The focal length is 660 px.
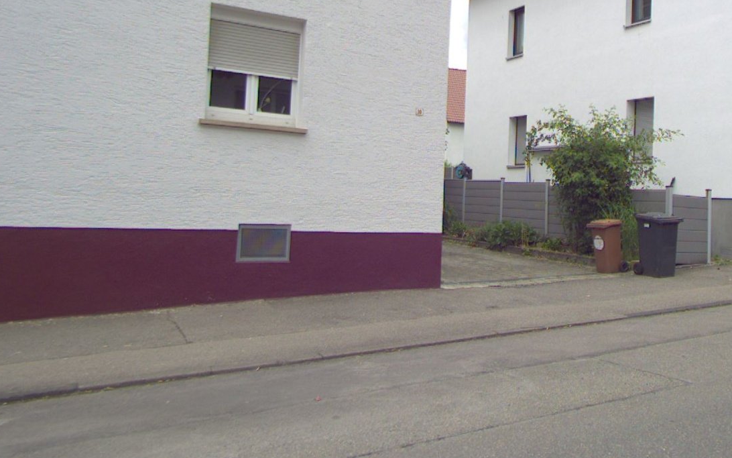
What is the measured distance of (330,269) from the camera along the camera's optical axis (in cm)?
905

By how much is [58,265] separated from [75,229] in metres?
0.41

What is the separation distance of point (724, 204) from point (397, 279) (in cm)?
788

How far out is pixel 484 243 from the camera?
15597 millimetres

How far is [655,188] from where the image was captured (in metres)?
12.0

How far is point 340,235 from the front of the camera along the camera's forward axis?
9.08m

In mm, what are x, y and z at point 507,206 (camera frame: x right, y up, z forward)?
(3526, 543, 16221)

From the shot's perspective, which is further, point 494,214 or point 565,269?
point 494,214

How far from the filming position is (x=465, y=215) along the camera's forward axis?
55.5 feet

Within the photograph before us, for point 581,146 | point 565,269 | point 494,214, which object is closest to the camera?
point 565,269

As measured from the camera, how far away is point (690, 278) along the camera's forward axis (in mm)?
10373

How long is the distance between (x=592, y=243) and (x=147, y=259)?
7494 mm

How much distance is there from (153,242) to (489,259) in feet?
21.4

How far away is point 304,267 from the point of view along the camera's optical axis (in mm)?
8912

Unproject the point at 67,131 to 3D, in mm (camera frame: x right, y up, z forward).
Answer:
(-3272, 1054, 7620)

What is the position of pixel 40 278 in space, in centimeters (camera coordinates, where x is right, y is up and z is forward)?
(-348, -49, 764)

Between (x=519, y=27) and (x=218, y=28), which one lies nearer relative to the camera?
(x=218, y=28)

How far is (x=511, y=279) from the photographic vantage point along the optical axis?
33.6 ft

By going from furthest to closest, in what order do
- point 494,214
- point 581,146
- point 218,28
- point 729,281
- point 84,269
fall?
point 494,214, point 581,146, point 729,281, point 218,28, point 84,269

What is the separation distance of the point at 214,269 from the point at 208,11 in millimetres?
3070

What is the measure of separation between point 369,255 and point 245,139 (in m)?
2.29

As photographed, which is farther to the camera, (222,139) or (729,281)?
(729,281)

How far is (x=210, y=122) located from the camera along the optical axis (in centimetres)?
824
